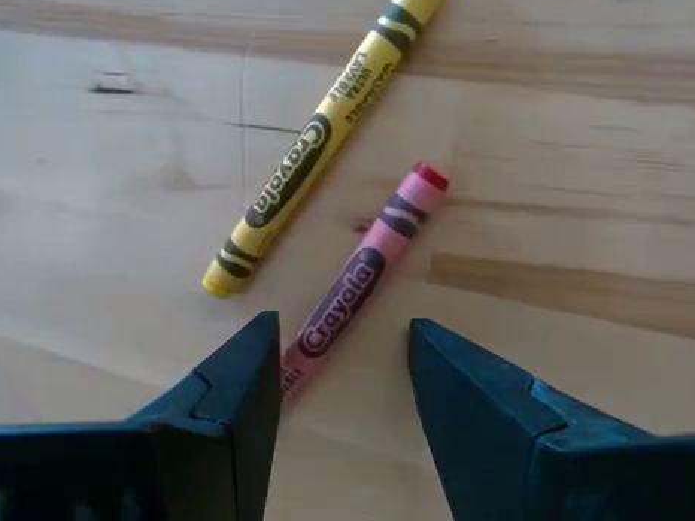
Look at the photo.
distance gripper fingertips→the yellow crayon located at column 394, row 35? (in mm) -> Approximately 63 mm.
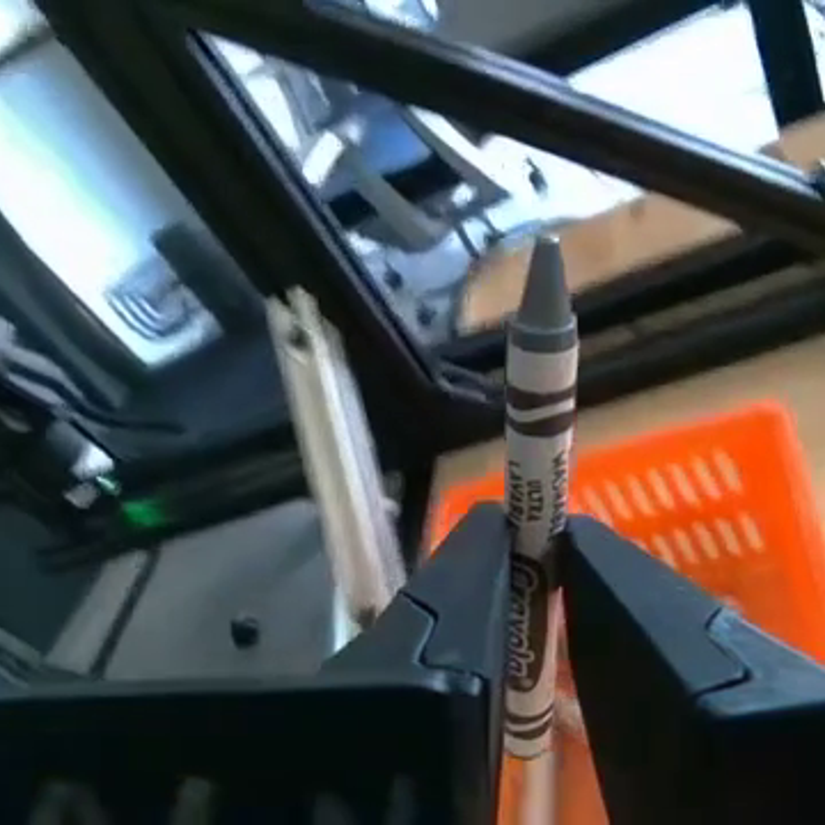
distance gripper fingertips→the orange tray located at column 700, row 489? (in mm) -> Approximately 130 mm.
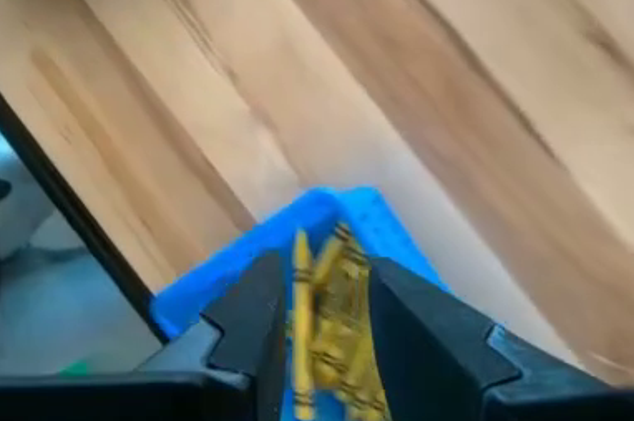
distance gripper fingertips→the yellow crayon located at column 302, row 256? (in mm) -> Approximately 149 mm.
